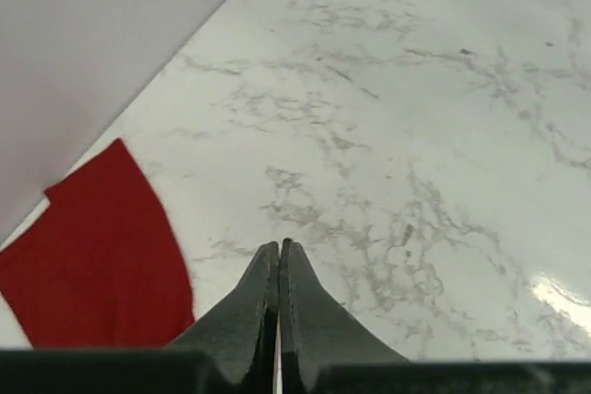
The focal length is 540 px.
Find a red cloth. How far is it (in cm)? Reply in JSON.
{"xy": [94, 277], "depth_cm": 67.2}
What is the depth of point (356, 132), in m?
0.655
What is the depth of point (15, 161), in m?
0.658
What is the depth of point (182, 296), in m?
0.638
